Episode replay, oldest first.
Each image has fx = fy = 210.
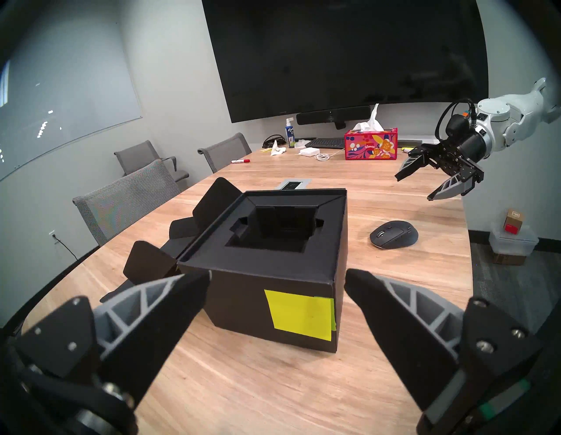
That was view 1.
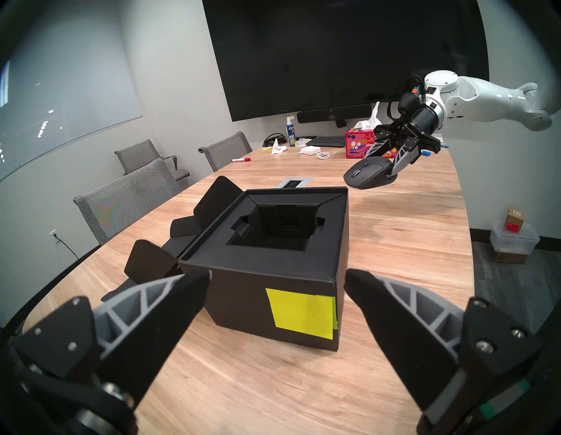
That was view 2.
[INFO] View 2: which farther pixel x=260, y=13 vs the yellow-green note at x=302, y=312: Pixel x=260, y=13
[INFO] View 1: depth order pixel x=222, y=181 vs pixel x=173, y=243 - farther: Pixel x=173, y=243
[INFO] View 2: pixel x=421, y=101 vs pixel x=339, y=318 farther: Pixel x=421, y=101
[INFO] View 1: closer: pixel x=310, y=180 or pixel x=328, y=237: Pixel x=328, y=237
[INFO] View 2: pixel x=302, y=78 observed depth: 1231 millimetres
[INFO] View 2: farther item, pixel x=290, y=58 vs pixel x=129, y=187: Pixel x=290, y=58
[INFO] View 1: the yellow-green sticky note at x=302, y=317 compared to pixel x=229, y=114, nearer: The yellow-green sticky note at x=302, y=317
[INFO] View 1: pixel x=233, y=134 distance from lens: 1841 millimetres
